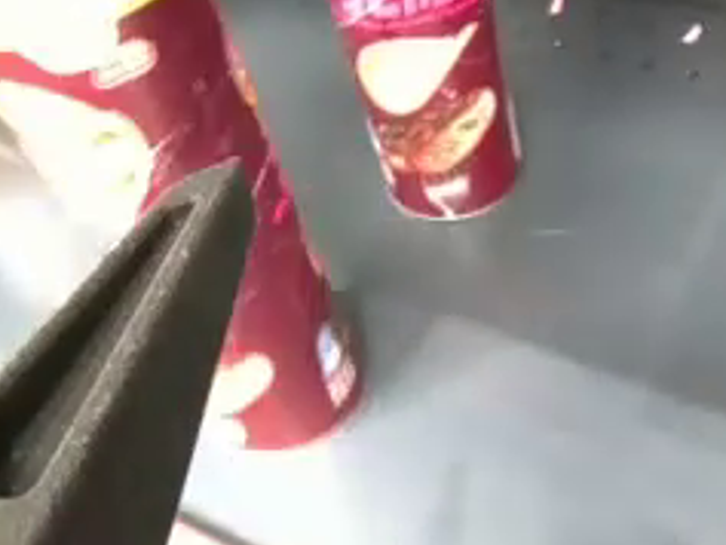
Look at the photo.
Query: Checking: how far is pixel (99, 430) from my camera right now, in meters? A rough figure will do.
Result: 0.09
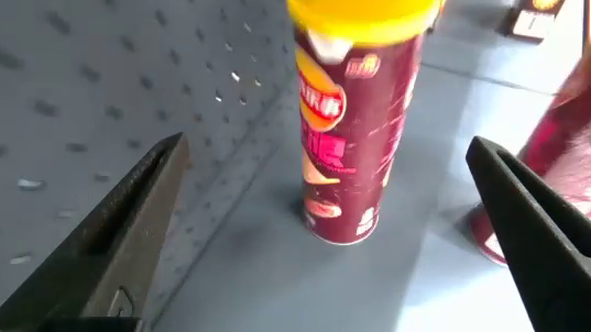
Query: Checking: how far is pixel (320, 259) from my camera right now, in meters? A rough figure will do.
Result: 0.29
